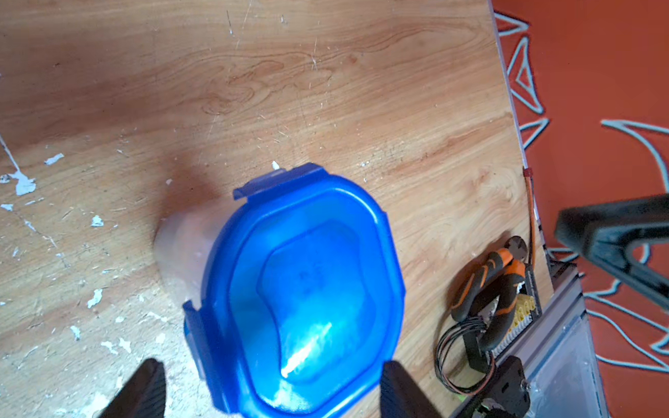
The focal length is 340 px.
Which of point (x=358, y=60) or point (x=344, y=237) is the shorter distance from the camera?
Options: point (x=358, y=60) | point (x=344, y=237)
point (x=344, y=237)
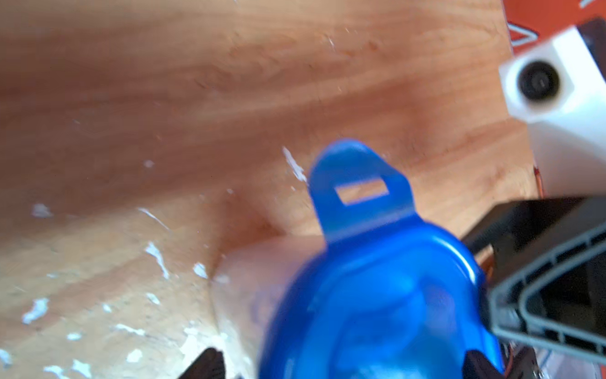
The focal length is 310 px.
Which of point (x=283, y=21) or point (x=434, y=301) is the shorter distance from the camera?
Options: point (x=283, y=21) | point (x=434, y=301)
point (x=434, y=301)
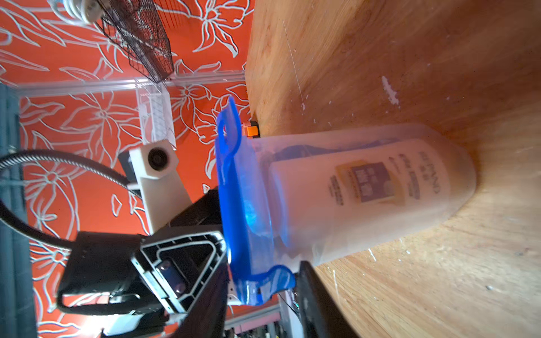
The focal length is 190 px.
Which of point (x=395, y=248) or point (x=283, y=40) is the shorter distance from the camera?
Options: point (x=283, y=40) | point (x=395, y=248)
point (x=395, y=248)
